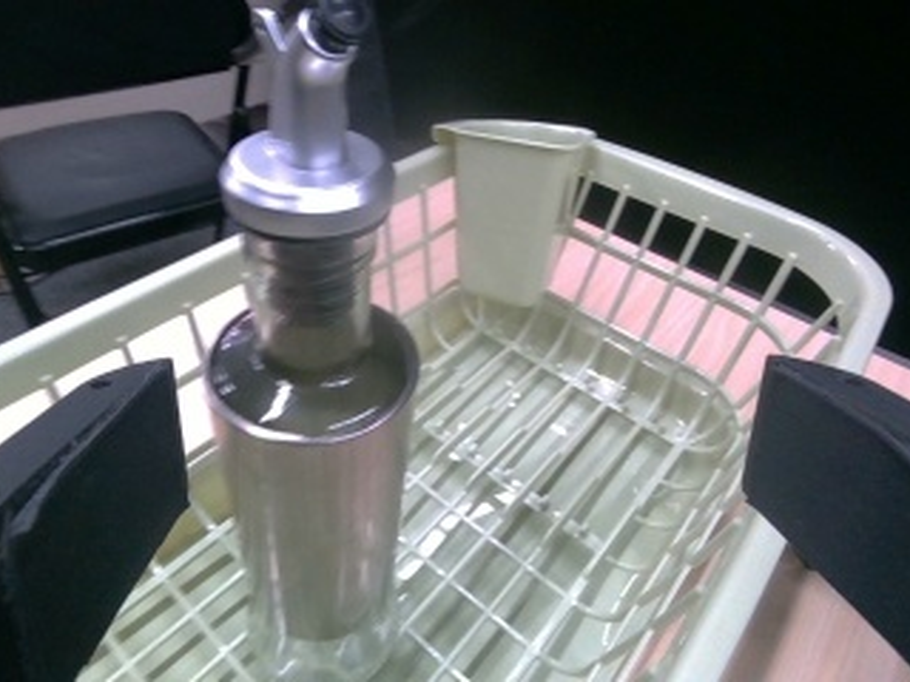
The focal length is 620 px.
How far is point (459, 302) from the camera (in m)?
0.42
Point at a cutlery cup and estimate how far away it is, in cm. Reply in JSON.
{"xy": [513, 200], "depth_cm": 33.5}
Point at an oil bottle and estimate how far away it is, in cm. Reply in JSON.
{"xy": [317, 427], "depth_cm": 14.3}
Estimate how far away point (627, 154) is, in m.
0.35
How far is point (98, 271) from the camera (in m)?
1.52
